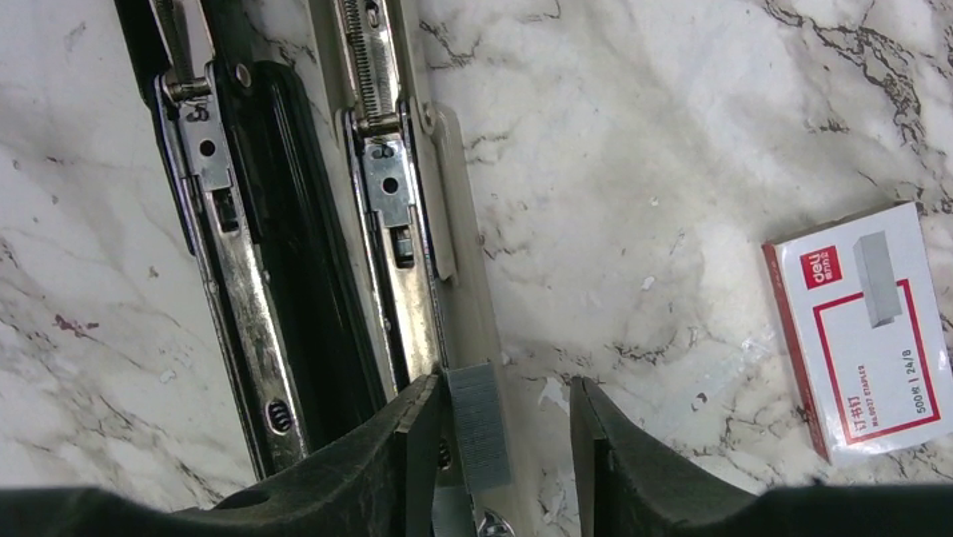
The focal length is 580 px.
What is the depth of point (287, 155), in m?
0.161
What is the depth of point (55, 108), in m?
0.171
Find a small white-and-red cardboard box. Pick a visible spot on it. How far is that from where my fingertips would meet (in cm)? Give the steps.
Where the fingertips would meet: pixel (508, 389), depth ≈ 14.9 cm
Small white-and-red cardboard box: pixel (849, 271), depth ≈ 15.9 cm
Forward = object depth - fingertip depth = 15.9 - 14.9 = 1.0 cm
Right of the fingertips ≈ 9.4 cm
Down from the fingertips ≈ -3.1 cm
Total distance = √(forward² + right² + down²) = √(1.0² + 9.4² + (-3.1)²) = 9.9 cm
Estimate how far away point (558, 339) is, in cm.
17.7
